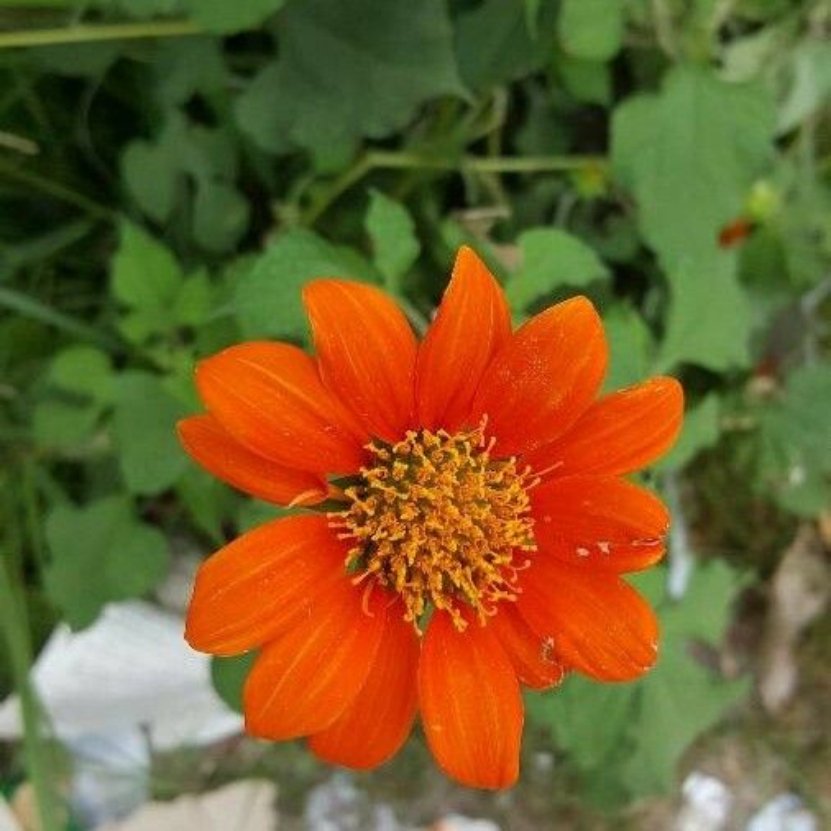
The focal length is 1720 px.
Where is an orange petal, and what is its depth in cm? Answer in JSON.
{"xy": [460, 344], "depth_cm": 21.1}
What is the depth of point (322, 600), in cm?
21.7
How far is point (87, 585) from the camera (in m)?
0.286
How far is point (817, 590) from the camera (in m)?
0.394
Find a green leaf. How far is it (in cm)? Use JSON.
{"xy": [651, 705], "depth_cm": 31.8}
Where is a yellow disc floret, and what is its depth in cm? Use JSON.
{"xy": [439, 523], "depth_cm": 22.6}
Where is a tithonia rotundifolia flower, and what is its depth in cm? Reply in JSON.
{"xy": [431, 519], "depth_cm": 22.6}
